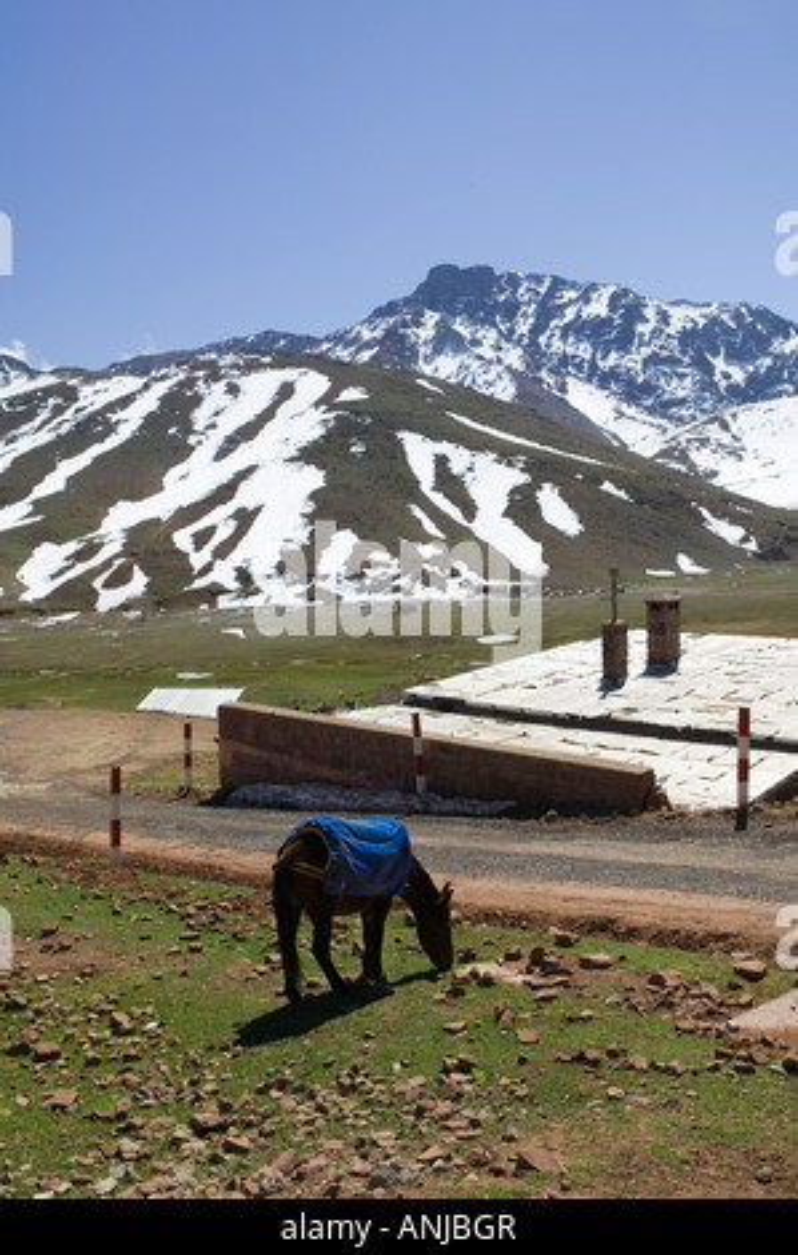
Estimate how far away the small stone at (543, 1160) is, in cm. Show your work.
Edge pixels: (515, 1155), (563, 1163)
Physical span ≈ 26.3 cm
Apparent span = √((563 − 515)² + (1163 − 1155)²) = 49 px
Focal length ≈ 1070 px
Distance = focal length × physical span / apparent span = 1070 × 26.3 / 49 = 574.3 cm
